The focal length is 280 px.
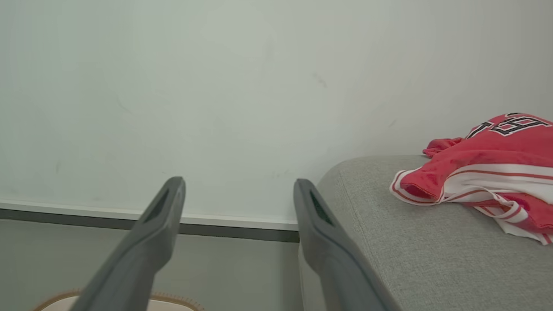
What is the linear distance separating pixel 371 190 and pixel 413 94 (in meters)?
0.287

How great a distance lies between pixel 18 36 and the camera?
505 mm

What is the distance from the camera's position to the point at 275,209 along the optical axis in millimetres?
719

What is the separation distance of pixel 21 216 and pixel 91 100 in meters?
0.480

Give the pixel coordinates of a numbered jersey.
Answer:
[504, 153]

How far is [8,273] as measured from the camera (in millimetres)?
562

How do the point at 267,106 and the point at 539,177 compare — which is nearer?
the point at 539,177

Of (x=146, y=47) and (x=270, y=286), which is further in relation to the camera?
(x=270, y=286)

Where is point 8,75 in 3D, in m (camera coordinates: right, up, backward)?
(-0.599, 0.184, -0.538)

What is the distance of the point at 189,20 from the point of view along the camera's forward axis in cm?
51.2

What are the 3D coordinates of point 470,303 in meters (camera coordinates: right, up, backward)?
(0.165, -0.126, -0.240)

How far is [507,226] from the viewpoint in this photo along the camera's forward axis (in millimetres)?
299

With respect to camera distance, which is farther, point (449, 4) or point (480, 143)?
point (449, 4)

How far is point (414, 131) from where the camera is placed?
2.048 ft

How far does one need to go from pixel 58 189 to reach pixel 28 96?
10.30 inches

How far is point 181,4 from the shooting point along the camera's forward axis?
0.499 metres

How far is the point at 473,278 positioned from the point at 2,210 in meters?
1.083

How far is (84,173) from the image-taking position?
0.657m
